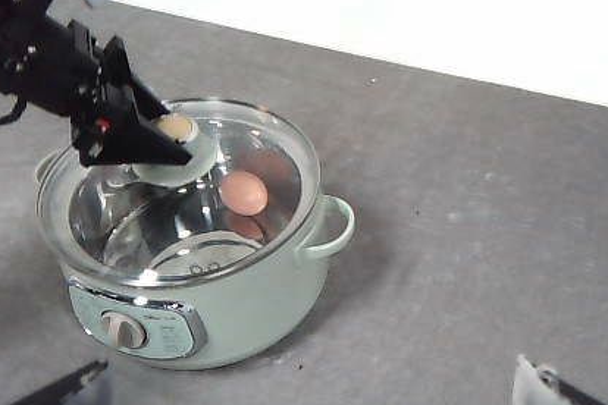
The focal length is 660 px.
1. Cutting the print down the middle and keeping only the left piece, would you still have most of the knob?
yes
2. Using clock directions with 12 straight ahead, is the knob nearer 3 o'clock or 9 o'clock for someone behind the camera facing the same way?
9 o'clock
